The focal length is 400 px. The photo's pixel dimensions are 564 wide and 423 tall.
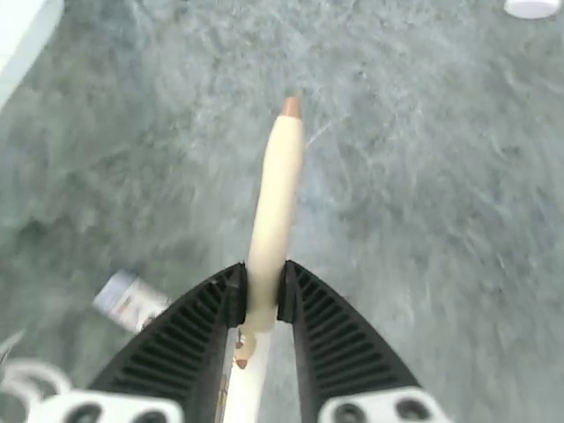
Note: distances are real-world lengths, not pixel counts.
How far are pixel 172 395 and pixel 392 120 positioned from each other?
0.149 meters

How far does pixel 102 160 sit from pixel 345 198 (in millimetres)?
113

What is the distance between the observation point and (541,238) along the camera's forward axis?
201 mm

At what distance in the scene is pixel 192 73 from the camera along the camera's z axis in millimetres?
175

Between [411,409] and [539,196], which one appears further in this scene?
[539,196]

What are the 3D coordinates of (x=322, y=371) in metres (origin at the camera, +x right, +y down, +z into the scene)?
(0.007, 0.036, 0.089)

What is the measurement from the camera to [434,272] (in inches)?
7.89

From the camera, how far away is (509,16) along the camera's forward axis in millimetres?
180

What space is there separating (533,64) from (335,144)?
0.325 feet

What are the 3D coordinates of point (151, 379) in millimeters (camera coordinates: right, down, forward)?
(-29, 35, 83)

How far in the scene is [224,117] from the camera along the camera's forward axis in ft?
0.590

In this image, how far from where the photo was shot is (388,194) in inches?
7.53

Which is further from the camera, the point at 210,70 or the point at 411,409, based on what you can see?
the point at 210,70

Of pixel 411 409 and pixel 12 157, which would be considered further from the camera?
pixel 12 157

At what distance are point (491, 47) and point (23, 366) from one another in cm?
27.1

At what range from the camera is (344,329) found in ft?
0.334

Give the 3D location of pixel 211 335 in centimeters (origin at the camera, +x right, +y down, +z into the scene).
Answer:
(-2.0, 3.1, 10.0)

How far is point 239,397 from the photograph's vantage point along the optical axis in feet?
0.457

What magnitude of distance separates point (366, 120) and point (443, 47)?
0.047 m

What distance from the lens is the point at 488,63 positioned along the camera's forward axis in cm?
18.3

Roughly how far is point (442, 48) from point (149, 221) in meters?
0.156
